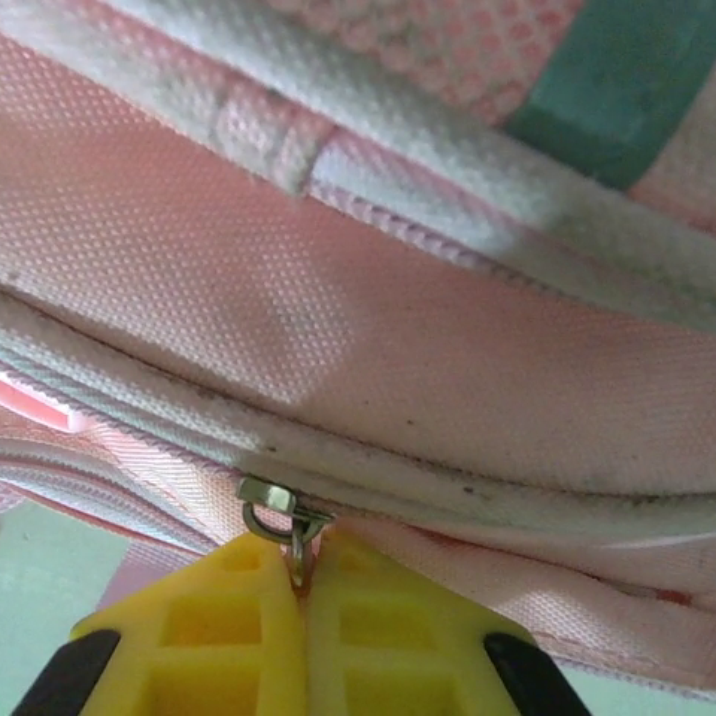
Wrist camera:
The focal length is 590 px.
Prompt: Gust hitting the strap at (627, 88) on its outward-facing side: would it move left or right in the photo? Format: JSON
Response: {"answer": "left"}

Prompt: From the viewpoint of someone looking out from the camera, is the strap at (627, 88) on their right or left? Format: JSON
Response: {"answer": "right"}

